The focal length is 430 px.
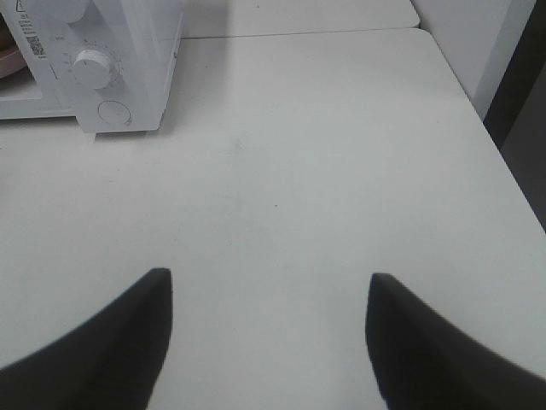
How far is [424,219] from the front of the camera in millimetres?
437

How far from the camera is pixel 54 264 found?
413mm

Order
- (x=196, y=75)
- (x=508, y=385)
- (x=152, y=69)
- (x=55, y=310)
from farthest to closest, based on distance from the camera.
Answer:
(x=196, y=75) > (x=152, y=69) > (x=55, y=310) > (x=508, y=385)

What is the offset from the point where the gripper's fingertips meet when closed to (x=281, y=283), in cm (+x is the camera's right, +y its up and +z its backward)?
(0.7, -5.5, -27.2)

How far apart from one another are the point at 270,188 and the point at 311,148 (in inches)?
3.19

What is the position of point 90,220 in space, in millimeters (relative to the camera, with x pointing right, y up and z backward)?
(-191, -32, -446)

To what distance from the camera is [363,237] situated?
424mm

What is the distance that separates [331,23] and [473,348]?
0.69m

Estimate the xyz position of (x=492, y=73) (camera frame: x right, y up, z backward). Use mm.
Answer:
(273, 144, -537)

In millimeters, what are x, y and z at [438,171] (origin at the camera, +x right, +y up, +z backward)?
(186, 21, -482)

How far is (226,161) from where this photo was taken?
1.639 feet

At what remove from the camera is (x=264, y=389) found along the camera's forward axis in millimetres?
332

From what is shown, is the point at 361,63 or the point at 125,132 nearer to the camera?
the point at 125,132

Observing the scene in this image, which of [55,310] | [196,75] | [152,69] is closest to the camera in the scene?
[55,310]

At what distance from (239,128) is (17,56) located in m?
0.29

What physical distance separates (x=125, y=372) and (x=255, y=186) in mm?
399

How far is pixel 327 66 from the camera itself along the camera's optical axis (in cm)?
62.4

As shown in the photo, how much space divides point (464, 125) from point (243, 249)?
32.0 cm

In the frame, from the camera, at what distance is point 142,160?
19.83 inches

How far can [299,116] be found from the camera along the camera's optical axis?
55.0cm

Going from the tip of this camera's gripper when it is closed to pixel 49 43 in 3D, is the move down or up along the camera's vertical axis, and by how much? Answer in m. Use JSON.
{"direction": "up", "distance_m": 0.175}

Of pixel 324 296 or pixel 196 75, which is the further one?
pixel 196 75

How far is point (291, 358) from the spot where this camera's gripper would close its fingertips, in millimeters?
251

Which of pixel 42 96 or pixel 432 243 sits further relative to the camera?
pixel 42 96

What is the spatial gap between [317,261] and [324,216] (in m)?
0.06

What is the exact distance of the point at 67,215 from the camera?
452 mm

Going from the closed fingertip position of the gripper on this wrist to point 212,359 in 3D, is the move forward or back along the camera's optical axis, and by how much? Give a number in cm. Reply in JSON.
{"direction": "forward", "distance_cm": 22.9}
